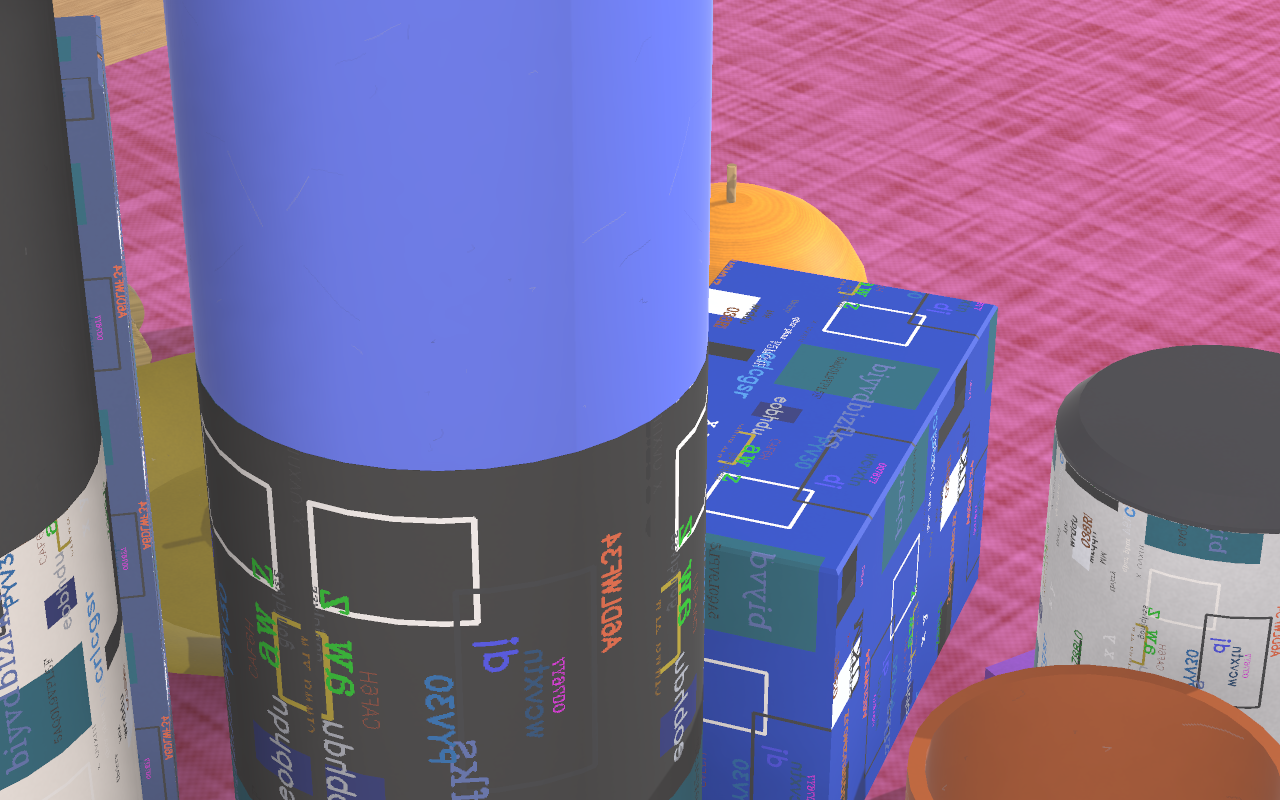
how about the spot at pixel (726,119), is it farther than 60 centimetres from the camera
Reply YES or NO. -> YES.
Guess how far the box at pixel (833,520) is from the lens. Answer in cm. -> 56.0
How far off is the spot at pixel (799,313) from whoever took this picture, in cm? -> 64.0
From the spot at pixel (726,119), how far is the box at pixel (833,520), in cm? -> 39.4
